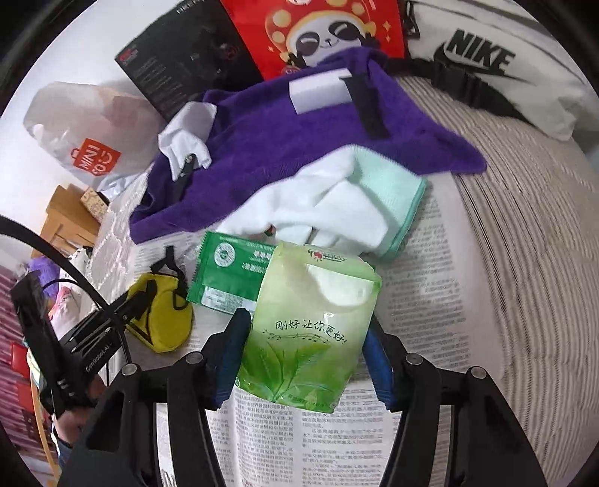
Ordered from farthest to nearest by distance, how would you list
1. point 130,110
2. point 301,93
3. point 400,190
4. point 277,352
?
point 130,110 → point 301,93 → point 400,190 → point 277,352

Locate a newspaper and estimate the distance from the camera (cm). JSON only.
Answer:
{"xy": [431, 300], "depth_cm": 13.0}

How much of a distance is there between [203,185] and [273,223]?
5.90 inches

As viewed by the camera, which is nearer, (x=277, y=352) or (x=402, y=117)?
(x=277, y=352)

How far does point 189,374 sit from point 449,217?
0.590ft

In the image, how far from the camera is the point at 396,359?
0.249 ft

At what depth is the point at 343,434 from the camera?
11.0cm

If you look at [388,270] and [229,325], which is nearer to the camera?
[229,325]

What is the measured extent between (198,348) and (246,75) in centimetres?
38.4

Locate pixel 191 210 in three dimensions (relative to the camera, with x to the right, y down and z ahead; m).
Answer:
(-0.108, -0.041, 0.198)

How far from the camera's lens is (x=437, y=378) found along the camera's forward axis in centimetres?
6.2

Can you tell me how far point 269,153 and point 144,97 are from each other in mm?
342

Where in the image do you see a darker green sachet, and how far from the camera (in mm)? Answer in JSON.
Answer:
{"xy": [225, 270], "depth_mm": 154}

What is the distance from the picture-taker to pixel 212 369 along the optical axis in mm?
71

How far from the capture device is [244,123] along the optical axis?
0.922 feet

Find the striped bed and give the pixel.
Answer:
(524, 225)

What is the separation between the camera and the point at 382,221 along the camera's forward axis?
0.133m

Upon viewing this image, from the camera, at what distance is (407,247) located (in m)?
0.148

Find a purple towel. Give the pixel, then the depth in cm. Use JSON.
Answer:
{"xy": [285, 131], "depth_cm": 24.0}

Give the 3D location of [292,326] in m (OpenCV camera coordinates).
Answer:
(-0.005, 0.031, 0.097)

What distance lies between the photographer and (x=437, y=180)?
0.155 meters
